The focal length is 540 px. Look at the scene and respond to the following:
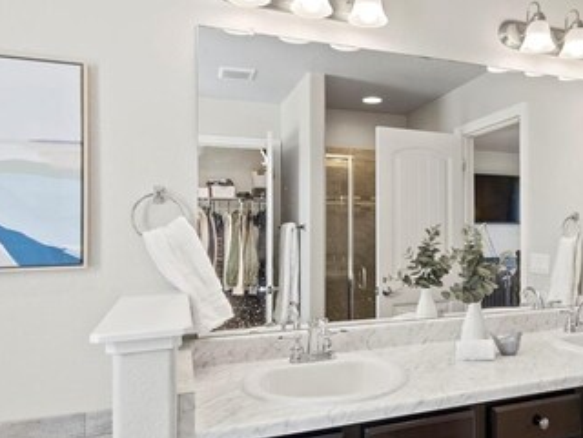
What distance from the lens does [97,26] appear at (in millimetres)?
1859

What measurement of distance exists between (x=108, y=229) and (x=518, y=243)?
1.62 m

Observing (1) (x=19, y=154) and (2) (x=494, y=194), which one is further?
(2) (x=494, y=194)

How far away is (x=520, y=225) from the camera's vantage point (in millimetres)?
2257

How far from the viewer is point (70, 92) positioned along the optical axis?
5.95ft

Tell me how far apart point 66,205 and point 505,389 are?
1.43 m

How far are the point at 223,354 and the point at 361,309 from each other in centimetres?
54

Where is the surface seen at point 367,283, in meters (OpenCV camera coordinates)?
(0.30, 0.25, 2.06)

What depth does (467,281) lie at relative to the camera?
6.29ft

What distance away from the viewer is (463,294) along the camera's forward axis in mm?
1900

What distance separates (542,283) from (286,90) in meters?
1.39

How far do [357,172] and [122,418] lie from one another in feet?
4.11

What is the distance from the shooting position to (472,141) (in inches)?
86.7

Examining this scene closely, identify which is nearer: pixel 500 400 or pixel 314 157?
pixel 500 400

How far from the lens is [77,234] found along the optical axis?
1.79m

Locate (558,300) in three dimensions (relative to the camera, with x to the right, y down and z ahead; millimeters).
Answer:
(1224, 370, 2265)

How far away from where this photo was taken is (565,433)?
4.97ft

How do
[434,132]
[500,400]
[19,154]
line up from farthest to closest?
1. [434,132]
2. [19,154]
3. [500,400]

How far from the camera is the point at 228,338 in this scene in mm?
1895

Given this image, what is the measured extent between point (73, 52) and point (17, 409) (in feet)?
3.58

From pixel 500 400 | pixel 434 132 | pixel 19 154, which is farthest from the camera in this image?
pixel 434 132

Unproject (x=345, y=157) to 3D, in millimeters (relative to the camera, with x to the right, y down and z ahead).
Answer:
(218, -231, 2078)

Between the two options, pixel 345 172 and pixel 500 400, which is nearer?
pixel 500 400
